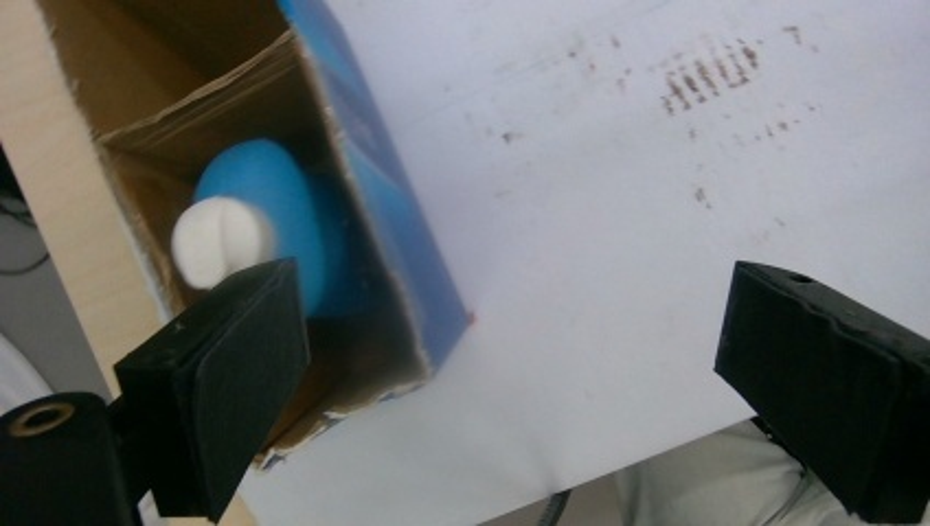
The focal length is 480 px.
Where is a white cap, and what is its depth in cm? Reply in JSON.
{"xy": [222, 242], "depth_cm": 15.8}
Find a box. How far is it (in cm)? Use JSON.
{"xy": [378, 220], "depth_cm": 19.4}
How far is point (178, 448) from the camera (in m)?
0.063
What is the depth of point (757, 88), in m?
0.334
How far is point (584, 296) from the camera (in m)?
0.346
